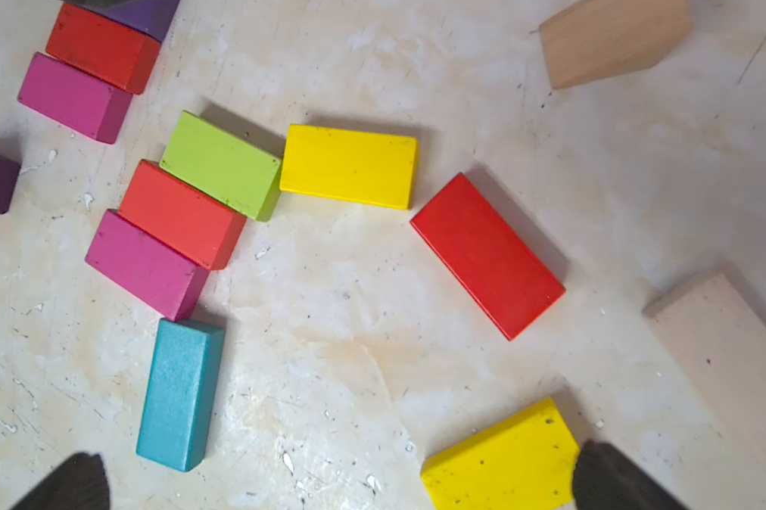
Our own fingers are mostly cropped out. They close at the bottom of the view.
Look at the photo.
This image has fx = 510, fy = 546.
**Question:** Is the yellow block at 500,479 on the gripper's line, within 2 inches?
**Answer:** No

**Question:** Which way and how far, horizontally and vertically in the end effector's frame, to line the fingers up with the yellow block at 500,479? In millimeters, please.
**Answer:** 63 right; 98 down

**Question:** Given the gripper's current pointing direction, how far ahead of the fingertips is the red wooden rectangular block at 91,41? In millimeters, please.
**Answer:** 217

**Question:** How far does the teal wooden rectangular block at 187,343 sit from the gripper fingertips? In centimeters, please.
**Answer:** 16.6

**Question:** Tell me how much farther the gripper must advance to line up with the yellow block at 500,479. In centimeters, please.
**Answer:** 6.9

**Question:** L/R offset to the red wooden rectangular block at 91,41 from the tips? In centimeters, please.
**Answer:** 13.6 left

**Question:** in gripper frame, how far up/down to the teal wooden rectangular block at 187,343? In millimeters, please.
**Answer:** 83 down

